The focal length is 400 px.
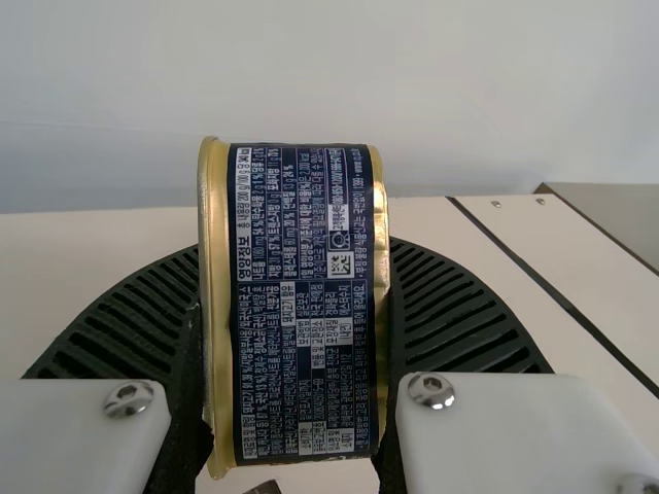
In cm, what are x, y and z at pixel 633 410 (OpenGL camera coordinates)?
(24.8, -13.8, -32.5)

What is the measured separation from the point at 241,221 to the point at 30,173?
0.25 meters

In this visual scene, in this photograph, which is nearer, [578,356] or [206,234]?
[206,234]

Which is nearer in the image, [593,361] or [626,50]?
[593,361]

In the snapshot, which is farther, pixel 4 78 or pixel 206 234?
pixel 4 78

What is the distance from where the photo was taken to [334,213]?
0.330 ft

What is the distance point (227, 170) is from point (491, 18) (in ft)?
1.24

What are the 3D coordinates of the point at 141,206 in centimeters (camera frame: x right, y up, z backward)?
(-15.4, 2.8, -32.6)

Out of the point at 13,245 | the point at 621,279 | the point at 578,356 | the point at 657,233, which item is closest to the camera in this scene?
the point at 13,245

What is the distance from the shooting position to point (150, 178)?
1.041 feet

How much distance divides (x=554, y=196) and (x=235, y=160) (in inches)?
25.48

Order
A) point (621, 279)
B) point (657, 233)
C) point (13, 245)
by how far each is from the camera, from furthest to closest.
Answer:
1. point (657, 233)
2. point (621, 279)
3. point (13, 245)

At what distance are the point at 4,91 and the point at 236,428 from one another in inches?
9.85

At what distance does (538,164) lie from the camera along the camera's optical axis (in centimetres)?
61.2

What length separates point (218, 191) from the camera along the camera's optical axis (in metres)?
0.10

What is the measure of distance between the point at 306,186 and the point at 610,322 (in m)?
0.43

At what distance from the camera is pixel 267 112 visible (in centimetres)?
33.7

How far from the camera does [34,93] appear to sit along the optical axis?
0.24m

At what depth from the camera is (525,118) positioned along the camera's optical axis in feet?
1.68

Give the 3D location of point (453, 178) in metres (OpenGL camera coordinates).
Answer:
(0.164, 0.083, -0.533)

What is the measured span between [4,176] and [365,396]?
28.2 cm

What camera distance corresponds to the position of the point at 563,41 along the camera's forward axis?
0.44m

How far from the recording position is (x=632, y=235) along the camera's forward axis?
0.61 m
